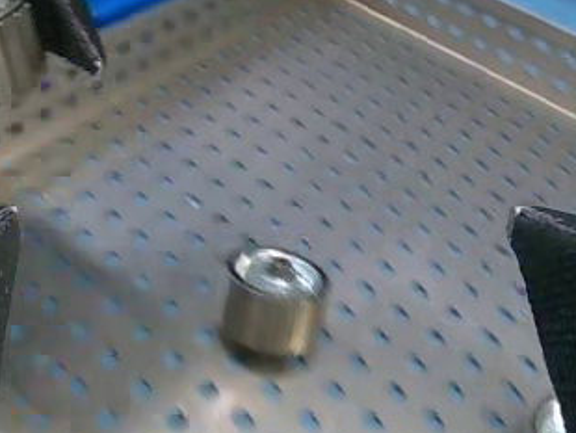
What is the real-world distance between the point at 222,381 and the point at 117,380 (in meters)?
0.03

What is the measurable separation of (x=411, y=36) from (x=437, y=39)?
14mm

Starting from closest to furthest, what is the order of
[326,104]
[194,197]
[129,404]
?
[129,404]
[194,197]
[326,104]

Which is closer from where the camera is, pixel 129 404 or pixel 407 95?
pixel 129 404

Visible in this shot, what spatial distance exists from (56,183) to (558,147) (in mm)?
242

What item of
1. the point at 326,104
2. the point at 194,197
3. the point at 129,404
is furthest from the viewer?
the point at 326,104

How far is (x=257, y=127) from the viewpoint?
1.106 feet

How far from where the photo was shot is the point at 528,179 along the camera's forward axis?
35.2 centimetres

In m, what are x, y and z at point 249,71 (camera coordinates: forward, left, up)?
(0.367, 0.019, 0.073)

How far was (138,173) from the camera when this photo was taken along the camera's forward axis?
300mm

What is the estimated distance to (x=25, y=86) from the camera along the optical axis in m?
0.17

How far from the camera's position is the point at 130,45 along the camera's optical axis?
0.32m

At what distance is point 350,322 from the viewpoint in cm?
27.2

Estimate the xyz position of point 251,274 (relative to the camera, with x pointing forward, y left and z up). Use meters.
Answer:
(0.245, 0.012, -0.019)

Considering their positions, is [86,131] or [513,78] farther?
[513,78]

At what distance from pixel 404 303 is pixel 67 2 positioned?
0.551 ft

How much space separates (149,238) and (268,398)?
0.248 ft

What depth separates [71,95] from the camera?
306 millimetres

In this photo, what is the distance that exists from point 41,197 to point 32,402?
88 millimetres

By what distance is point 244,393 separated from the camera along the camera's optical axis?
243 mm

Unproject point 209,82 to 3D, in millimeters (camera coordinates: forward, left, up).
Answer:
(353, 39, 65)

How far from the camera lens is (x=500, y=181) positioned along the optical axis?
1.140 feet

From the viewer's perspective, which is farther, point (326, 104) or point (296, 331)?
point (326, 104)
